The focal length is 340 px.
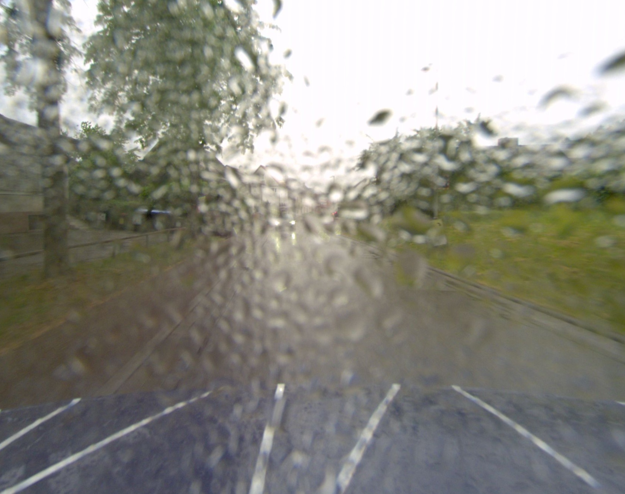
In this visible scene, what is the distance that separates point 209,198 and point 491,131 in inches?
689

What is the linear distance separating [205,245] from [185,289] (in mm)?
7639

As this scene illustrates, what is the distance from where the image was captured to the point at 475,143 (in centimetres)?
1666

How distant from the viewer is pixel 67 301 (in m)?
5.44

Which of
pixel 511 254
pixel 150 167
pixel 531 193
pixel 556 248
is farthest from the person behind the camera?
pixel 150 167

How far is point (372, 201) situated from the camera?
2628 centimetres

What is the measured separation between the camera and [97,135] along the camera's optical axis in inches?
1232

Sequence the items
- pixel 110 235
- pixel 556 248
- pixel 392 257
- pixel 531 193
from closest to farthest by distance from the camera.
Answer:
pixel 556 248
pixel 392 257
pixel 110 235
pixel 531 193

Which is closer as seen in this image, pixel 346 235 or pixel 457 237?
pixel 457 237

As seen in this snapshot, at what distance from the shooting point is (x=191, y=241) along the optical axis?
14.9m

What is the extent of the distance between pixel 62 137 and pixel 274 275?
14.9 m

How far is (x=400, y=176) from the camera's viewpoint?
16.8m

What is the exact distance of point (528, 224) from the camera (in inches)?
514

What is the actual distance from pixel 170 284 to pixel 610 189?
61.2ft

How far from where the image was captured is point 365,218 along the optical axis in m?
26.5

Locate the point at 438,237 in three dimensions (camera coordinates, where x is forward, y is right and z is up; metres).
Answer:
(11.75, 4.10, 0.34)

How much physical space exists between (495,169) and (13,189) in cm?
2279

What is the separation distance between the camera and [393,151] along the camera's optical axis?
17985 mm

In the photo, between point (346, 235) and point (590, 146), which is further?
point (590, 146)

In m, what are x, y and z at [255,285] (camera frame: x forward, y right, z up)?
(7.96, -1.37, -0.88)

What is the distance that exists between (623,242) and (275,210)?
44.2 metres

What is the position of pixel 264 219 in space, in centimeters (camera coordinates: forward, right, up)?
(3906, -580, 322)

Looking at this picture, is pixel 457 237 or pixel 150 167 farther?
pixel 150 167
